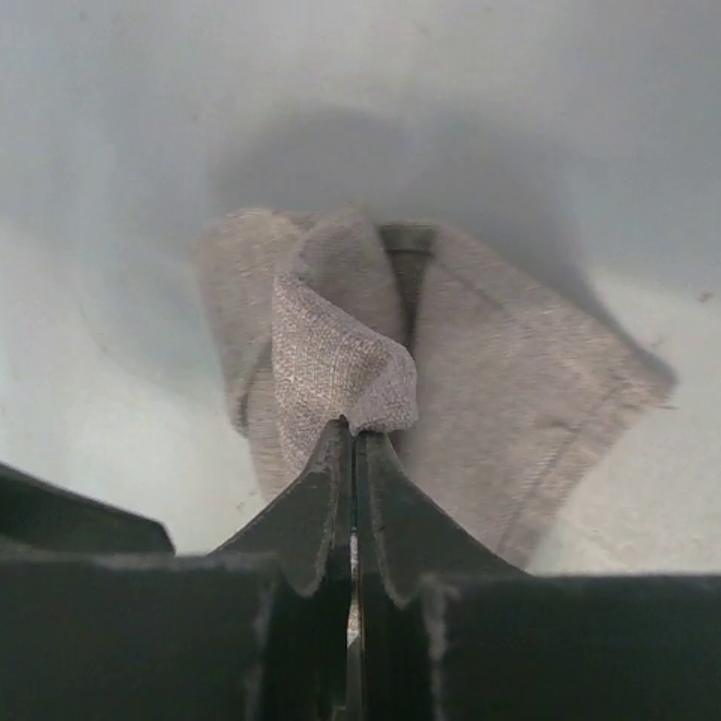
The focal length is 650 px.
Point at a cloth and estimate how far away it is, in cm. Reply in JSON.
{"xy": [406, 293], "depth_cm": 19.2}
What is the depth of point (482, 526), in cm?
19.6
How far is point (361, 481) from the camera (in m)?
0.106
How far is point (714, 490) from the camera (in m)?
0.165
